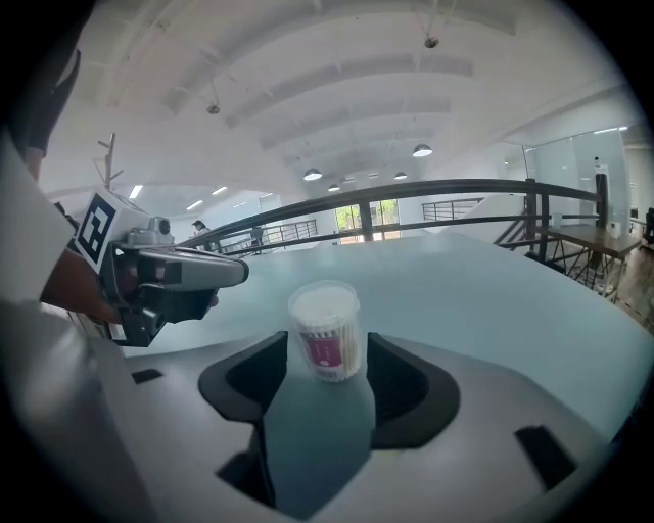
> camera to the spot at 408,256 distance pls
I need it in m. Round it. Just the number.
0.5
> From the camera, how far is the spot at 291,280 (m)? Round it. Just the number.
0.4
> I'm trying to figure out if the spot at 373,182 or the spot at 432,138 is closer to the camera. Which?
spot at 432,138
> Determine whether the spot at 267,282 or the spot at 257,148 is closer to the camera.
spot at 267,282
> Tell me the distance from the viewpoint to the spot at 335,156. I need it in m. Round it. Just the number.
5.2
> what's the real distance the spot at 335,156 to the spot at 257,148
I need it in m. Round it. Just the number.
2.9
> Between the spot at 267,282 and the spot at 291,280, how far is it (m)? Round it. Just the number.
0.1
